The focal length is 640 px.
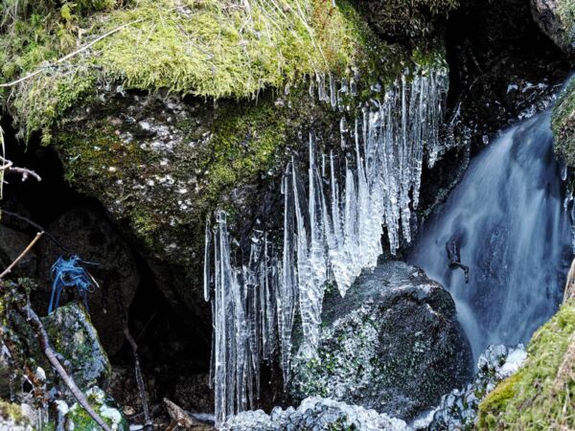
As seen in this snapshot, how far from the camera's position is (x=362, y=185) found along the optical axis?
164 inches

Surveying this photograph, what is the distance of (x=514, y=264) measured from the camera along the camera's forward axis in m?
4.44

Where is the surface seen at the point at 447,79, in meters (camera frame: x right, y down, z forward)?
(1.11, -0.95, 4.45)

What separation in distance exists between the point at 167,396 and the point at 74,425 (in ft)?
5.46

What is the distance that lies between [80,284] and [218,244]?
864 mm

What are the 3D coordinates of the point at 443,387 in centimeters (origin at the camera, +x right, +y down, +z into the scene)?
(99, 109, 405)

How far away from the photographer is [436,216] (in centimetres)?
491

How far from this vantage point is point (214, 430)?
4062 mm

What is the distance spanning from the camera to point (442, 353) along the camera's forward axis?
4.07 m

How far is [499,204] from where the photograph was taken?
15.1 ft

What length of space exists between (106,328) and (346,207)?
6.32ft

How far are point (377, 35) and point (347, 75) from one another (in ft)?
1.47

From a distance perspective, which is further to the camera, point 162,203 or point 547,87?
point 547,87

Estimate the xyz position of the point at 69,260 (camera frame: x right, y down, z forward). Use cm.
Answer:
(-132, 27, 386)

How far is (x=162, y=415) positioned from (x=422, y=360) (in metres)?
1.81

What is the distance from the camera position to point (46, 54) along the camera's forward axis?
11.6ft

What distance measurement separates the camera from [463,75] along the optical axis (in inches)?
205

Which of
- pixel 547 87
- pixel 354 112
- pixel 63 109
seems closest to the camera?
pixel 63 109

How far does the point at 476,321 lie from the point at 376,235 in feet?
3.37

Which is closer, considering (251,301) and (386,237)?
(251,301)

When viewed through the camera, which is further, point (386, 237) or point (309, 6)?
point (386, 237)

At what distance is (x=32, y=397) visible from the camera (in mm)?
2943

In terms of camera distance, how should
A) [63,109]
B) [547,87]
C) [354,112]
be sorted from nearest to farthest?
[63,109] < [354,112] < [547,87]
